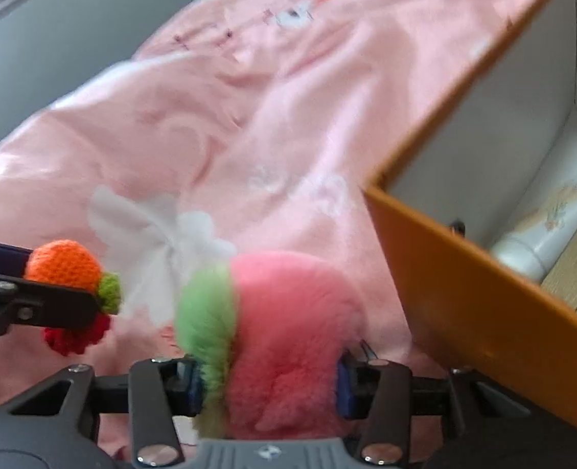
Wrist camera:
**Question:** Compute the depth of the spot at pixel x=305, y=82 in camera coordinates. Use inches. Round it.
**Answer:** 11 inches.

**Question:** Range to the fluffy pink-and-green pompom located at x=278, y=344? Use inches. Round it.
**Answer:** 4 inches from the camera.

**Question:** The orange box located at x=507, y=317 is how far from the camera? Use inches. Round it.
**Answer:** Around 3 inches.

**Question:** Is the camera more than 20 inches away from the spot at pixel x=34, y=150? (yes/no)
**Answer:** No.

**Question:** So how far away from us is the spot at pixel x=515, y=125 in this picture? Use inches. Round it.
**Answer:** Around 6 inches.

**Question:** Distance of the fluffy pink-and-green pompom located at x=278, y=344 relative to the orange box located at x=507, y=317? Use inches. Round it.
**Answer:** Estimated: 2 inches.

